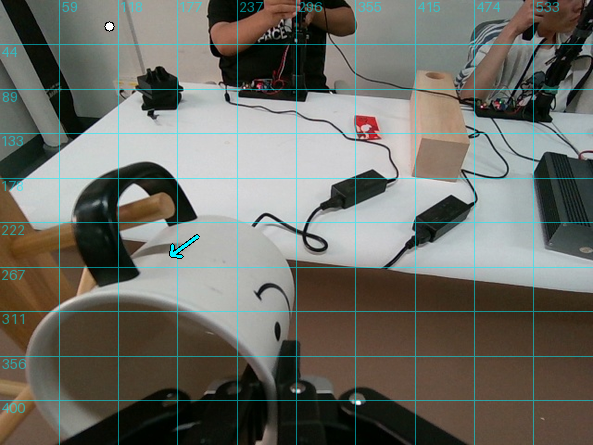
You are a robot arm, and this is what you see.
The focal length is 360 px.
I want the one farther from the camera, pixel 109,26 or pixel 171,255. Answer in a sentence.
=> It would be pixel 109,26.
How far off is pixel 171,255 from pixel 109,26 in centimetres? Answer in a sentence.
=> They're about 223.9 cm apart.
